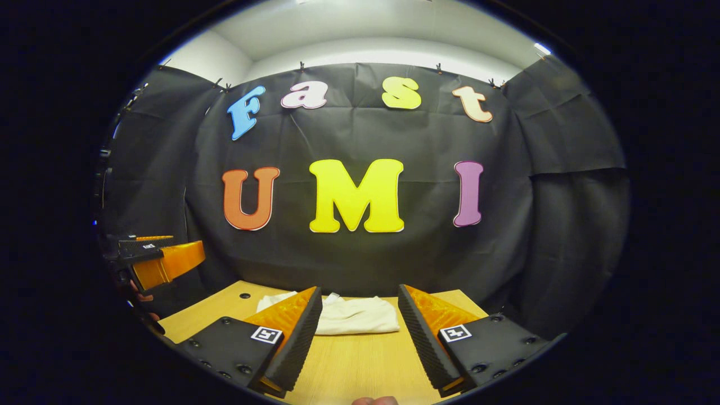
[request] The point at x=317, y=271 — depth, in millimetres? Return JSON.
[reply] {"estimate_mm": 708}
[request] Is the black booth wall at x=360, y=253 less than 1000 mm away from where the picture was taken? Return JSON.
[reply] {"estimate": true}
[request] Please tell me the depth of the point at x=436, y=292 as seen from the camera. I need it in millimetres. Return JSON.
[reply] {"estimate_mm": 708}
[request] What's the camera depth reading for the point at x=301, y=85, in millimetres? Return JSON.
[reply] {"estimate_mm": 674}
[request] What's the distance from my viewpoint to the point at x=349, y=258, in millimetres? Return JSON.
[reply] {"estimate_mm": 696}
[request] Guess how far the point at x=399, y=267 is from the lens. I need it in millimetres. Return JSON.
[reply] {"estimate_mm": 697}
